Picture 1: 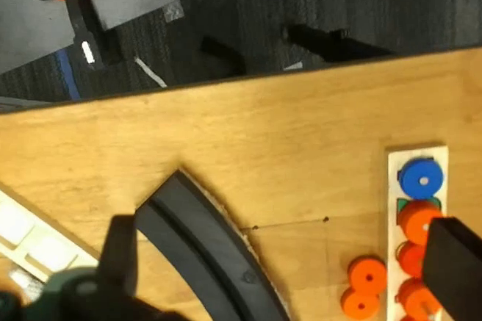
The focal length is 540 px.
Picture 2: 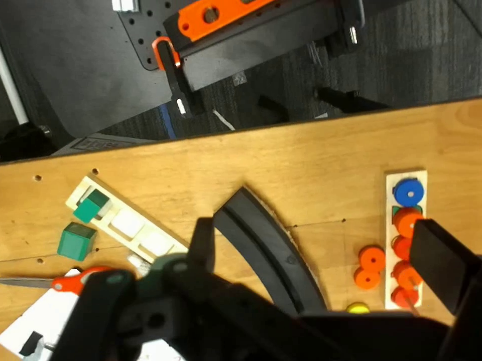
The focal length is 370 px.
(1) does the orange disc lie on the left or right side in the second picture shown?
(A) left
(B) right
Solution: B
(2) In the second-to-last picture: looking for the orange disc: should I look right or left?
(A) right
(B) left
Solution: A
